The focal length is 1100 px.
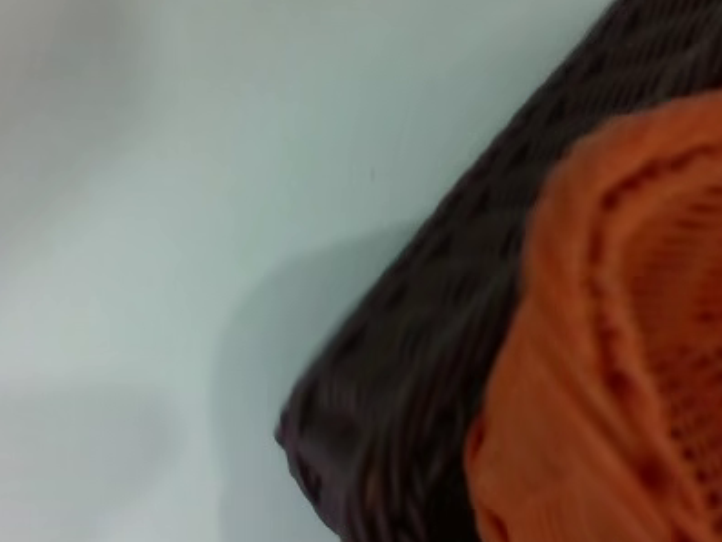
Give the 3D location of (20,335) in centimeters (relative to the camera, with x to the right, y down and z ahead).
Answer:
(-8.4, 1.6, 28.3)

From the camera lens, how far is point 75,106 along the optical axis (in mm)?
282

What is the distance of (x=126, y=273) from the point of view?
0.29 m

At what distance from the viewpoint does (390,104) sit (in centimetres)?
31.7

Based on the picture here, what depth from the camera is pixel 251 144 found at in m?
0.30

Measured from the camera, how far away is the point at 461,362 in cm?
23.7

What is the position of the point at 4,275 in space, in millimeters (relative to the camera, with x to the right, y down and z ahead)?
(-87, 1, 280)

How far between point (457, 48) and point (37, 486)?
16.7 centimetres

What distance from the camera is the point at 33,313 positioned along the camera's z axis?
0.931ft

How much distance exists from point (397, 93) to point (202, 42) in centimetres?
5.8

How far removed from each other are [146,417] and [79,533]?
3.3 cm

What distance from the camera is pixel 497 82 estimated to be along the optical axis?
0.33 meters

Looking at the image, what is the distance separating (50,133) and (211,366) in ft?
0.24

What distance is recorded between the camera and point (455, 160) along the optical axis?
0.33 m

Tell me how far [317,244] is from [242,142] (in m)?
0.04

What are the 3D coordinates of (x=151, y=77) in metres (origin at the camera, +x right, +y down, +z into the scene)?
(-0.053, -0.050, 0.289)

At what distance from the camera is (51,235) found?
0.28 m

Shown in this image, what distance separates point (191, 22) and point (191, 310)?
0.08 m
